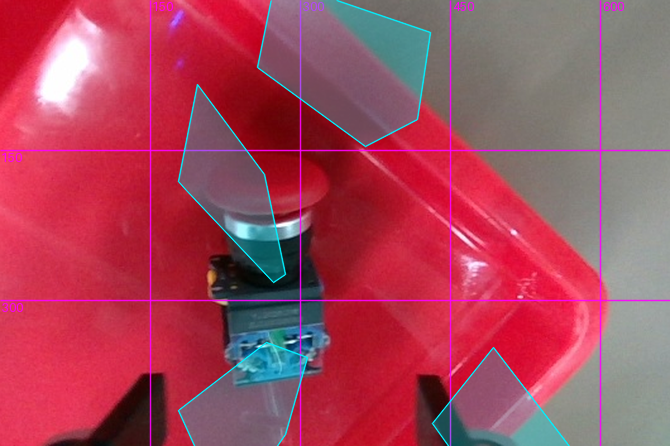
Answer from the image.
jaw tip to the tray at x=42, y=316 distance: 4 in
